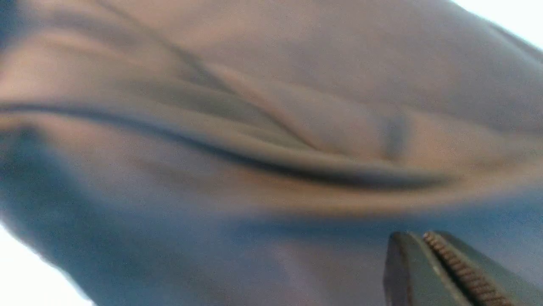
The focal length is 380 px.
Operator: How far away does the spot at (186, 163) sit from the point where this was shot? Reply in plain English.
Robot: That's 210 millimeters.
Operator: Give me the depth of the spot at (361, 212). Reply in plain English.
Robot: Somewhere near 185 millimeters.
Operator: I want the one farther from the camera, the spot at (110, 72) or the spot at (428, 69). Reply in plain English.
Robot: It's the spot at (110, 72).
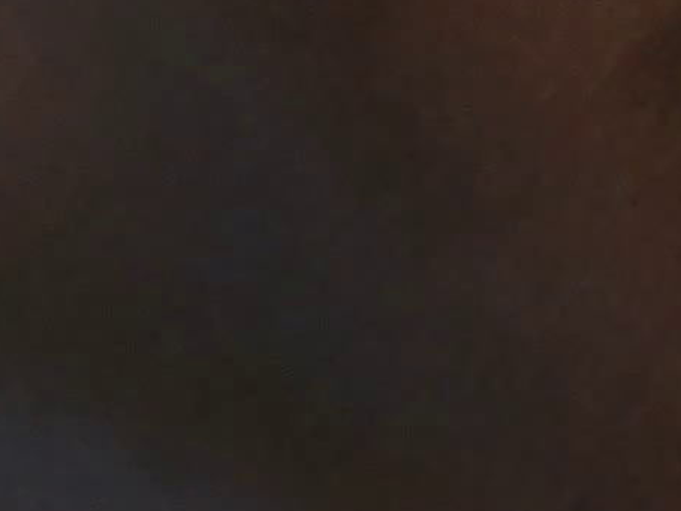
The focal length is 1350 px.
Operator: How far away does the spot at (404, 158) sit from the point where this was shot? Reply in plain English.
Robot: That's 126 millimeters.
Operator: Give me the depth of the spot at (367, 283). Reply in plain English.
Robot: Somewhere near 130 millimeters.
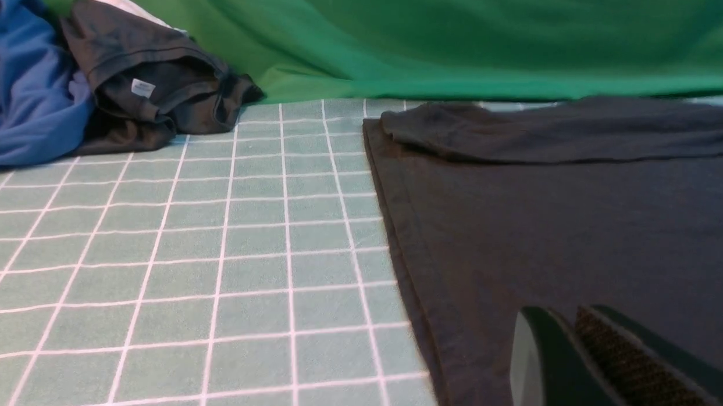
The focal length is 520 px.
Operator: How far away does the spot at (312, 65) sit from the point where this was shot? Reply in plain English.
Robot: That's 634 millimeters.
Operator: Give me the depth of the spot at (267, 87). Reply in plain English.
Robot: Somewhere near 633 millimeters.
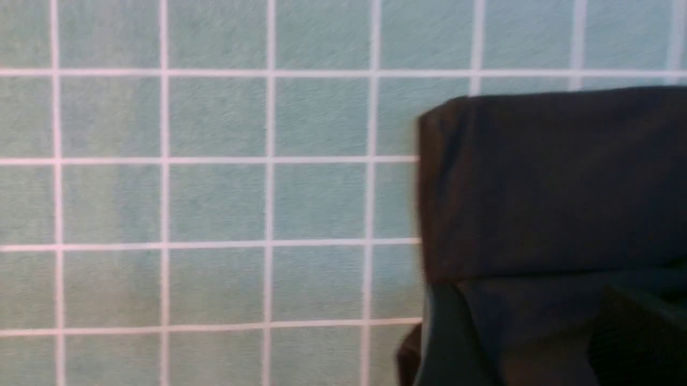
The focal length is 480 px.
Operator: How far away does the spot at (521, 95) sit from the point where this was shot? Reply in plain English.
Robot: That's 238 millimeters.
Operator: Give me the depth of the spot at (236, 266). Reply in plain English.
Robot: Somewhere near 236 millimeters.
